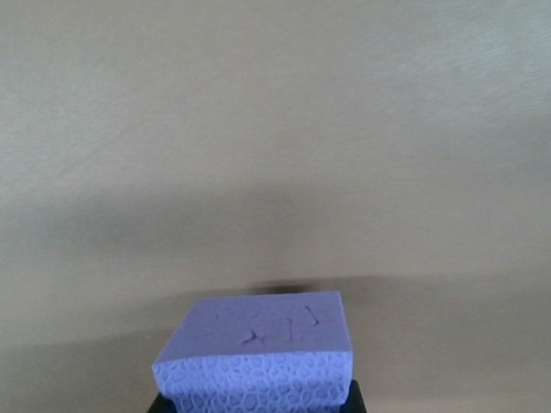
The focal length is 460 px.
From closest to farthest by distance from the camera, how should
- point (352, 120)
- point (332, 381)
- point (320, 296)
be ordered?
point (332, 381) < point (320, 296) < point (352, 120)

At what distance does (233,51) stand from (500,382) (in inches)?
7.94

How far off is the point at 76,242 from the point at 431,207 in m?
0.17

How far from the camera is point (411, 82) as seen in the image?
0.656ft

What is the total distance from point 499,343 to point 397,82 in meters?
0.13

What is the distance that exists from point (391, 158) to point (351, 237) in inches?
1.59

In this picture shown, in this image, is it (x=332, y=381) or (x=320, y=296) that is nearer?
(x=332, y=381)

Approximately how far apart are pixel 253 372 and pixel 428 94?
139mm

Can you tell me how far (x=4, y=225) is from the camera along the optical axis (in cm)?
23.0

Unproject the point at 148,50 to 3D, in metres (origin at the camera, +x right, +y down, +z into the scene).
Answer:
(-0.057, -0.070, 0.210)

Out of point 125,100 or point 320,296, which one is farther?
point 125,100

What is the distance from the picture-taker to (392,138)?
204 millimetres

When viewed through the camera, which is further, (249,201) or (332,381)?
(249,201)

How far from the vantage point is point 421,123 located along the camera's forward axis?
202 mm

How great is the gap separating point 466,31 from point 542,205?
0.275ft

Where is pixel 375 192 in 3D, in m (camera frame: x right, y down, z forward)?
(0.046, -0.006, 0.208)

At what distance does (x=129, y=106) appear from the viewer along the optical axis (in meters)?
0.21

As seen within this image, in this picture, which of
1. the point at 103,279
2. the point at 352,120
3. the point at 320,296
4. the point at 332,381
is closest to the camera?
the point at 332,381

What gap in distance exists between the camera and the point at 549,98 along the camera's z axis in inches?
7.66

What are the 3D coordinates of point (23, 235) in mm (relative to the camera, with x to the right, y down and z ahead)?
(-125, 15, 229)

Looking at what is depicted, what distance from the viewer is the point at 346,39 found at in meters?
0.20

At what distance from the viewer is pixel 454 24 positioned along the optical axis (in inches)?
7.68

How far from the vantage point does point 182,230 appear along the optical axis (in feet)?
0.72
